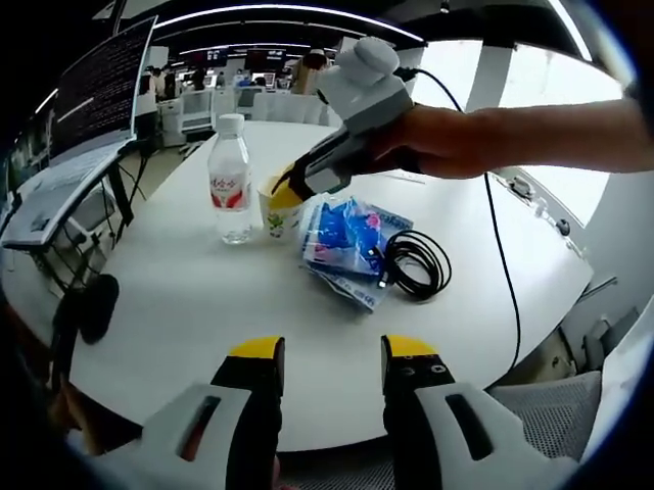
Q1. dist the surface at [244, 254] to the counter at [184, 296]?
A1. A string stretched from the surface at [244, 254] to the counter at [184, 296] would measure 10.2 centimetres.

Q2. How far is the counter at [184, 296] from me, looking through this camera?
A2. The counter at [184, 296] appears at a camera distance of 20.8 centimetres.

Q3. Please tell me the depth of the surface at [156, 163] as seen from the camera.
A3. In this image, the depth of the surface at [156, 163] is roughly 201.0 centimetres.

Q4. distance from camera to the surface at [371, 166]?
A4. The surface at [371, 166] sits 21.6 centimetres from the camera.

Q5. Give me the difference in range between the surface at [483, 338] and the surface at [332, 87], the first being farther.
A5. The surface at [483, 338] is farther from the camera than the surface at [332, 87] by 9.5 centimetres.

